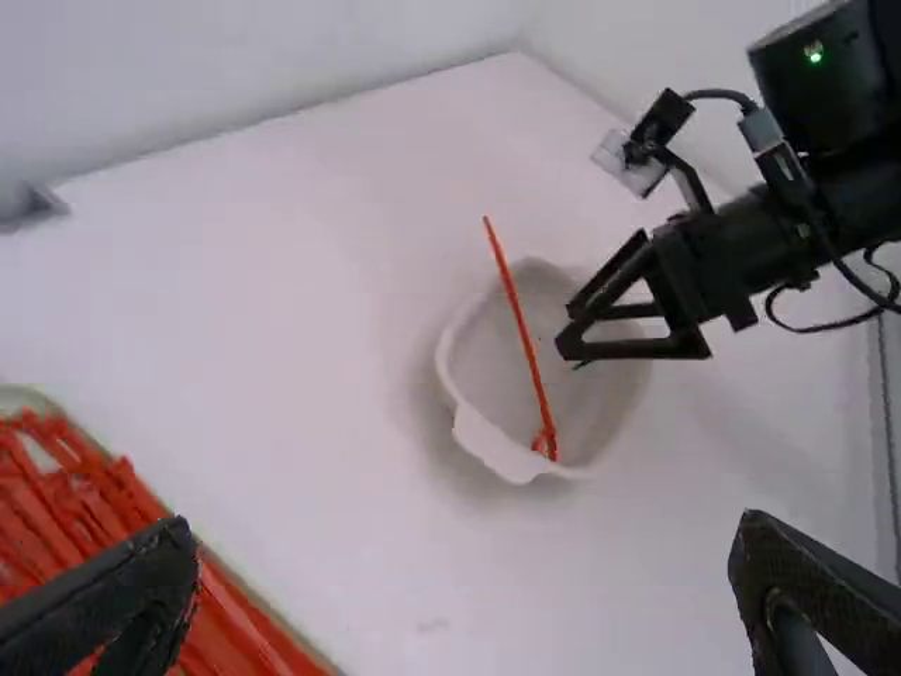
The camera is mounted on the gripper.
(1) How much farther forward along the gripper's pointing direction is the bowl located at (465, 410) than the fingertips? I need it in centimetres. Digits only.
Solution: 21.4
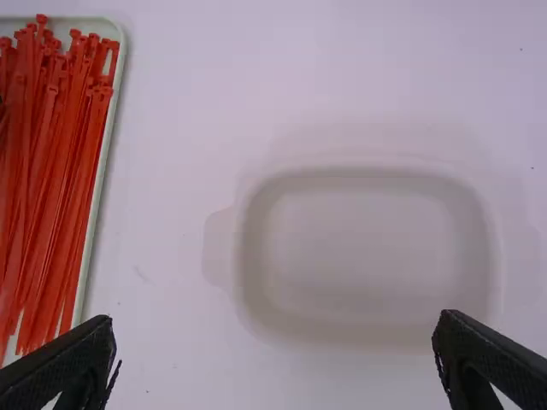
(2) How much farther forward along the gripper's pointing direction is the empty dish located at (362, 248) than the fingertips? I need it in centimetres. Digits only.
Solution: 17.0
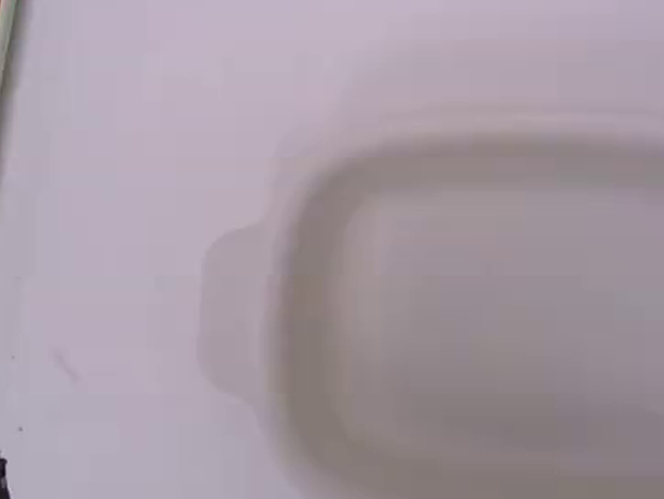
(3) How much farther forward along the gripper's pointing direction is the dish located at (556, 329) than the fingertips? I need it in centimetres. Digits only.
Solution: 16.5
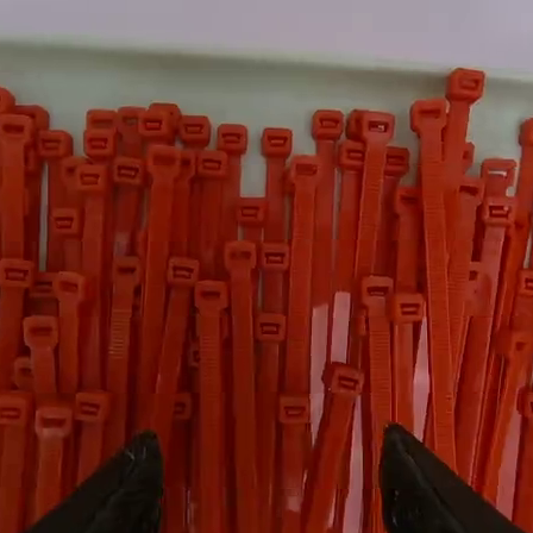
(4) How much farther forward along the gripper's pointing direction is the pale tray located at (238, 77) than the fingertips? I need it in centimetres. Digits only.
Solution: 8.7
